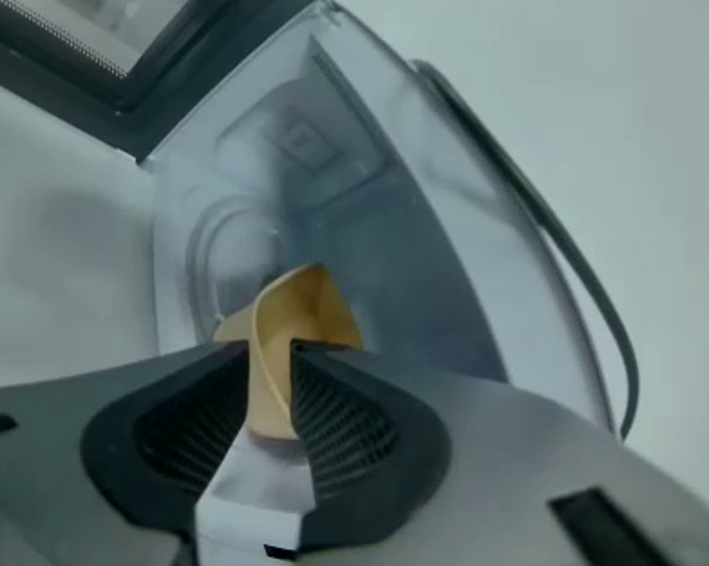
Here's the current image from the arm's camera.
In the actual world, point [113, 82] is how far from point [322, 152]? Approx. 26.5cm
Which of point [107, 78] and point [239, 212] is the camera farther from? Point [239, 212]
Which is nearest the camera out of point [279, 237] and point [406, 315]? Point [279, 237]
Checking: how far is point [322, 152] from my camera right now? Approx. 33.7cm
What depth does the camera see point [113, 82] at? Approx. 12.5cm
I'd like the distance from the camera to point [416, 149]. Approx. 12.6cm
